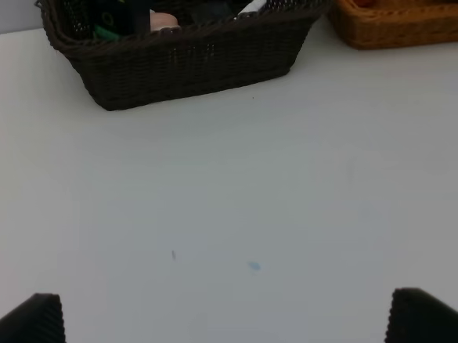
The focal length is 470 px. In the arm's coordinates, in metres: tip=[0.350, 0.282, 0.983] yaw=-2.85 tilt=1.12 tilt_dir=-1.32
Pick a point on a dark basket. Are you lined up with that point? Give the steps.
Dark basket: at (185, 66)
Going straight down, the gripper lands: below the image
Offset right in the image ≈ -0.013 m
Offset up in the image ≈ 0.340 m
Image right, in the arm's axes = (cos(yaw), sin(yaw)) = (cos(-2.85), sin(-2.85)) = (-0.958, -0.287)
Image up, in the arm's axes = (-sin(yaw), cos(yaw)) = (0.287, -0.958)
Move = offset right · image right + offset up · image up = -0.013 · (-0.958, -0.287) + 0.340 · (0.287, -0.958) = (0.110, -0.322) m
Target = tip + move = (0.350, 0.282) + (0.110, -0.322) = (0.460, -0.040) m
Distance to move = √(0.110² + (-0.322)²) = 0.340 m
Lined up (within 0.02 m)? 0.340 ≥ 0.02, so no
